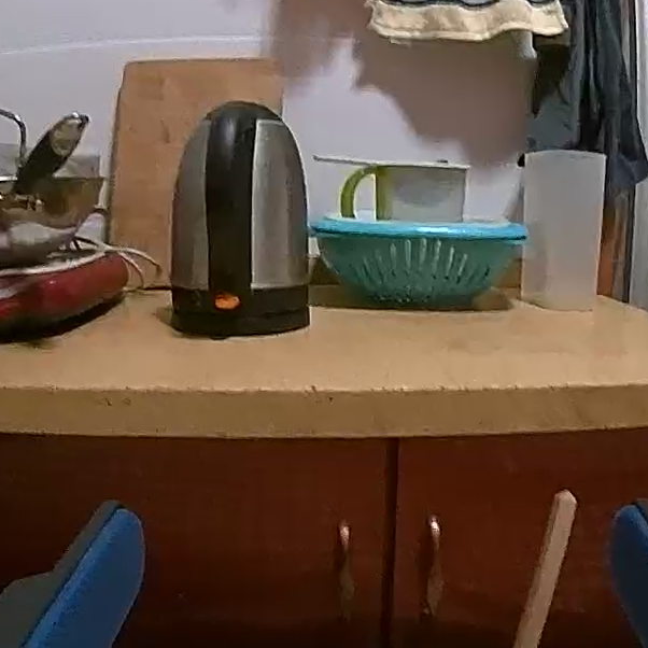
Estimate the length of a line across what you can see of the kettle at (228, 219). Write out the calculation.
Real size ≈ 13.8 cm
Endpoints: (172, 219), (306, 219)
Size in pixels = 306 - 172 = 134 px
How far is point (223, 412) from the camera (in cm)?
47.5
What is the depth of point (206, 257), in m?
0.615
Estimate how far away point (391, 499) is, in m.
0.530
